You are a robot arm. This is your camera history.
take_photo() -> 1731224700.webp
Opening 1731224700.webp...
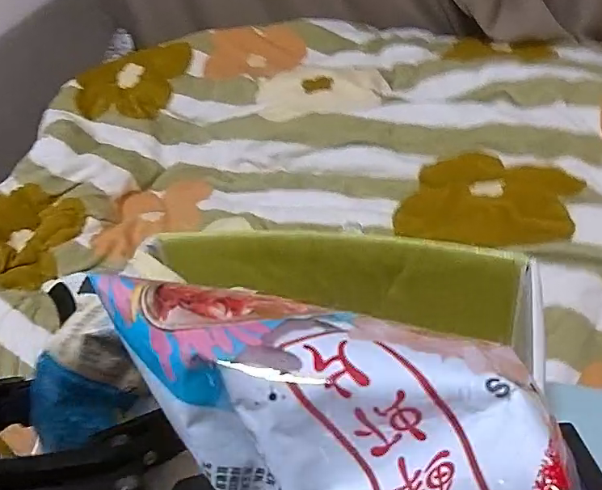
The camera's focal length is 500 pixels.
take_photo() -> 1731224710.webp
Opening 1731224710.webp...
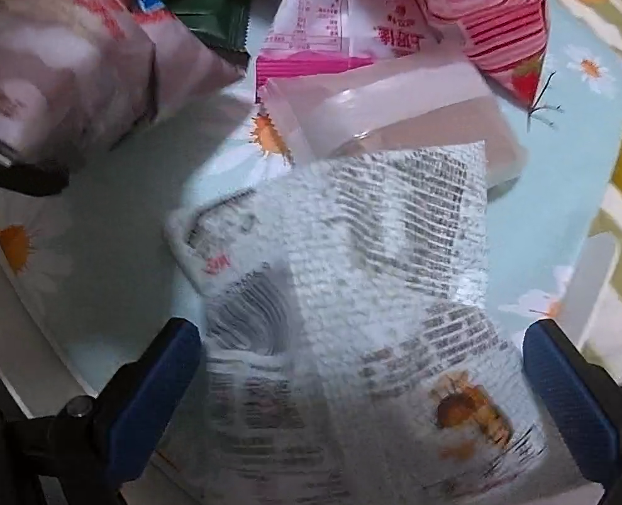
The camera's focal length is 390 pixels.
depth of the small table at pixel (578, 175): 17 cm.
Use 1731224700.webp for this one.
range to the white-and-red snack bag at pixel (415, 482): 7 cm.
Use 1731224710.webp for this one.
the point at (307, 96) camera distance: 14 cm.
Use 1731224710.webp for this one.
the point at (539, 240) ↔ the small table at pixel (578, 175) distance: 6 cm.
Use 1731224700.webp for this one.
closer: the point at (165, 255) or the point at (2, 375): The point at (165, 255).
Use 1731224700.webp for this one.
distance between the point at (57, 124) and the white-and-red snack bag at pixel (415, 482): 108 cm.
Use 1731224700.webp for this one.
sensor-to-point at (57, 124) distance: 95 cm.
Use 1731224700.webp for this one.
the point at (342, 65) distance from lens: 99 cm.
